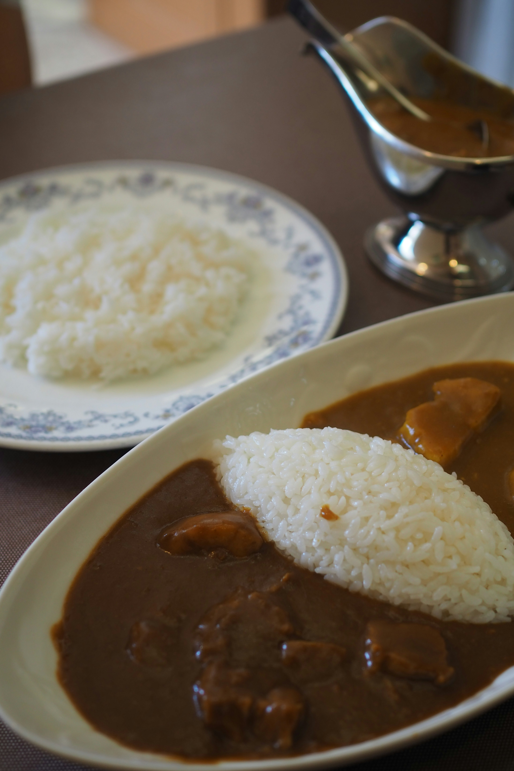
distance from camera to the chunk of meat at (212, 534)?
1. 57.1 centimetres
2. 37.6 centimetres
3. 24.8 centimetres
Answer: 2
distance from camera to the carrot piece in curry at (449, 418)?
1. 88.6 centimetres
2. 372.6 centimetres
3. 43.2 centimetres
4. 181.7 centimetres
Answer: 3
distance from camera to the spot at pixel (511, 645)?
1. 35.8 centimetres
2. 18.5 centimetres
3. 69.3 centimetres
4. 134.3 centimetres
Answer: 1
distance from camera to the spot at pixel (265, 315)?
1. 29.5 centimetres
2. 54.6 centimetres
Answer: 2
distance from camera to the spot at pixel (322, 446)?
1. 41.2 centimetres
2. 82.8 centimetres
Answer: 1
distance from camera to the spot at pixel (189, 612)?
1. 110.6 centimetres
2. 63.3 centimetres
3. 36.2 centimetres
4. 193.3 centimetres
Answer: 3
